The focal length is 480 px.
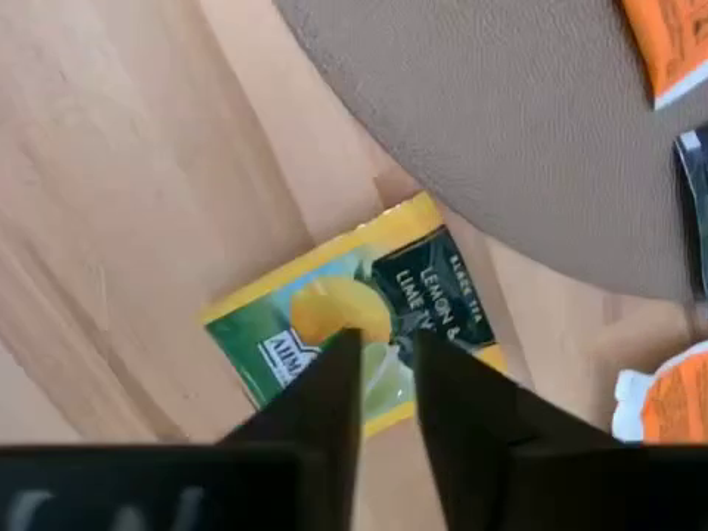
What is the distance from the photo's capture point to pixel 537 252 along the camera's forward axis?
15.1 cm

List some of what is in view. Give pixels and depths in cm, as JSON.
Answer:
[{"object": "yellow-and-green flat square tea packet", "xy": [298, 317], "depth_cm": 13.9}]

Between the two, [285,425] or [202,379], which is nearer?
[285,425]

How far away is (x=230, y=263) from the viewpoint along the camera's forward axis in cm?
13.5

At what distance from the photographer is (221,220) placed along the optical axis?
13.1 centimetres

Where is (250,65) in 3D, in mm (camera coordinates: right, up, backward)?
(-27, 51, -122)

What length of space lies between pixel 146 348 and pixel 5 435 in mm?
50

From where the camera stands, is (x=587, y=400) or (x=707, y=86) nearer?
(x=707, y=86)

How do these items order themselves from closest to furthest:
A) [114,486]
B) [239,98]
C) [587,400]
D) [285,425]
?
[114,486] → [285,425] → [239,98] → [587,400]

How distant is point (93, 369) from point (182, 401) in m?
0.027

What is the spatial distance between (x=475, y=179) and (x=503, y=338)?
54mm

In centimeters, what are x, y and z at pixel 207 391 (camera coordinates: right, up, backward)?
(-4.5, -3.9, -14.5)

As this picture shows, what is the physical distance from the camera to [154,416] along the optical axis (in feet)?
0.472

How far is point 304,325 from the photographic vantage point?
0.460 feet

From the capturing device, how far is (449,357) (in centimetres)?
8.7

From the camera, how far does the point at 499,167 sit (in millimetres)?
140

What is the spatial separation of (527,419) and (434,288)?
80mm

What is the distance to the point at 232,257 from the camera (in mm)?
135
